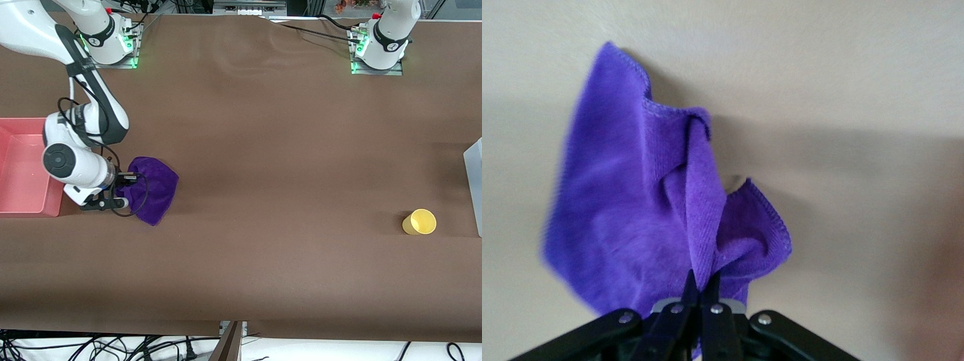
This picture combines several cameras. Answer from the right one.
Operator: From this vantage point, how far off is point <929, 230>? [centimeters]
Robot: around 23.1 centimeters
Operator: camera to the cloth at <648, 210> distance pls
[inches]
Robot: around 8.1 inches
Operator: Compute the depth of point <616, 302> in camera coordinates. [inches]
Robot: around 8.5 inches
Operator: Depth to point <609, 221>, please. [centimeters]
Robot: around 21.4 centimeters
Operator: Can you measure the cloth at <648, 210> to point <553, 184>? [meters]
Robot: around 0.089 meters
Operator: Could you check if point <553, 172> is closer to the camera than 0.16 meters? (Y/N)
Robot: N
